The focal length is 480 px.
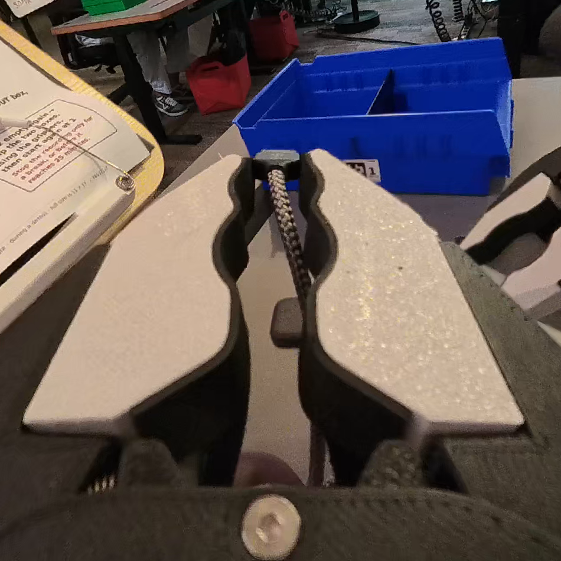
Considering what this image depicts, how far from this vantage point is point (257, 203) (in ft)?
1.89

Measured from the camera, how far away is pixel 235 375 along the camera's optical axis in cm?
8.0

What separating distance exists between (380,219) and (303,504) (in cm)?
5.9

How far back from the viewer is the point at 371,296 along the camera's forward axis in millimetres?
83

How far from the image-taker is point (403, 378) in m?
0.07

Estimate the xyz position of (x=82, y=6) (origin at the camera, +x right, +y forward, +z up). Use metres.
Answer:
(-1.068, 2.334, 1.490)

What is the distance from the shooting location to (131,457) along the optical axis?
63 mm

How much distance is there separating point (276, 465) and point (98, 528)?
29.8 centimetres

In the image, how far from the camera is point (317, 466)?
0.25 m

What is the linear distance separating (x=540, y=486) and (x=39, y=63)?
392 mm

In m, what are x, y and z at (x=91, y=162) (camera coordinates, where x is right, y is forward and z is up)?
(-0.121, 0.294, 0.078)

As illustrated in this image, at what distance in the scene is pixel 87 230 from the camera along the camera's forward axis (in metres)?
0.27

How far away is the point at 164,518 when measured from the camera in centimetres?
5.5

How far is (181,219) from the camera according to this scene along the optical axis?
0.321ft

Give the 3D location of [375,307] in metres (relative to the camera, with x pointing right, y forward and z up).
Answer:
(0.016, 0.081, -0.003)
